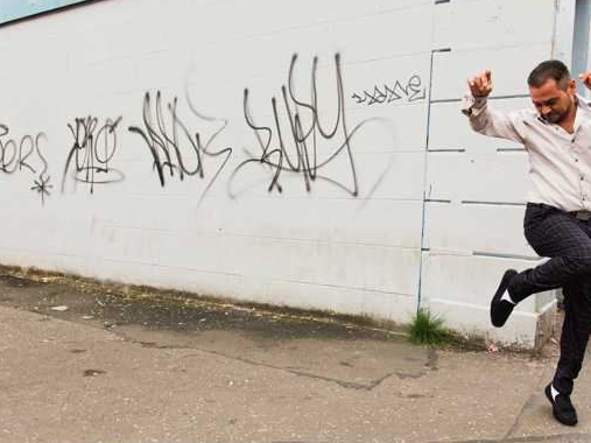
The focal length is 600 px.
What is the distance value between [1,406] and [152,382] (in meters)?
0.81

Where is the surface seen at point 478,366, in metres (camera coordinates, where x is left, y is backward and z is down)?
(-1.22, -3.99, 0.97)

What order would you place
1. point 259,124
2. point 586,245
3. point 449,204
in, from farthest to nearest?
point 259,124
point 449,204
point 586,245

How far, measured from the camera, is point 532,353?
13.8ft

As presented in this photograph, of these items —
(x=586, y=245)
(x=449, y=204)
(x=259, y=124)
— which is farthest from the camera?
(x=259, y=124)

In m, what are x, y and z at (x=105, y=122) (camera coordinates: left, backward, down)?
(2.13, -6.76, -1.10)

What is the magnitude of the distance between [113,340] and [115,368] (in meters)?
0.71

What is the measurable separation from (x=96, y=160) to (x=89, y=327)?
2500 mm

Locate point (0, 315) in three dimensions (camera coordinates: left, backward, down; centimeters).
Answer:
(264, -541, 84)

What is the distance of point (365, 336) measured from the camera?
467 centimetres

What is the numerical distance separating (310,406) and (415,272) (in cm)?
178

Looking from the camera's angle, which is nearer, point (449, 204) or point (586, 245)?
point (586, 245)

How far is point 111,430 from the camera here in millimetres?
2957

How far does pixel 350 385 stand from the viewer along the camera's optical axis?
360 centimetres

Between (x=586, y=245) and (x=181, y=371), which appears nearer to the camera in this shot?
(x=586, y=245)

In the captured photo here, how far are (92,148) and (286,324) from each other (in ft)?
11.1

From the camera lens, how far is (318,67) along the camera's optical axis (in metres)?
5.16

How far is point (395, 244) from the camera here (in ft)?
15.7

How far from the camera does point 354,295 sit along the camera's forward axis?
501cm

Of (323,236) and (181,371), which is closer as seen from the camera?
(181,371)

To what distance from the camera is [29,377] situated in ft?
12.3

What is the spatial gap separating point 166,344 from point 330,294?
4.77 feet

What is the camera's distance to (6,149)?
25.9ft
